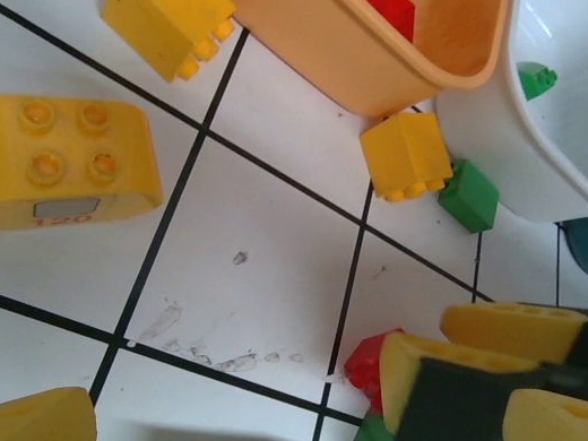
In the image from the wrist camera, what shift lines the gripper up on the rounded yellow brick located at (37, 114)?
77 mm to the left, 49 mm up
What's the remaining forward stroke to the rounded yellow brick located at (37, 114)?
Approximately 65 mm
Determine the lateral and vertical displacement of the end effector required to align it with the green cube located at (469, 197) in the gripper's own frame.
110 mm to the right, 25 mm down
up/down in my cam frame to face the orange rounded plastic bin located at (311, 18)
Up
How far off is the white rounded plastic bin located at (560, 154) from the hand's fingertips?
Approximately 239 mm
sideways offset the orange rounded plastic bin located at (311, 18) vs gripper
6 mm to the right
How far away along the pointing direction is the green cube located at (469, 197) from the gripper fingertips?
Approximately 200 mm
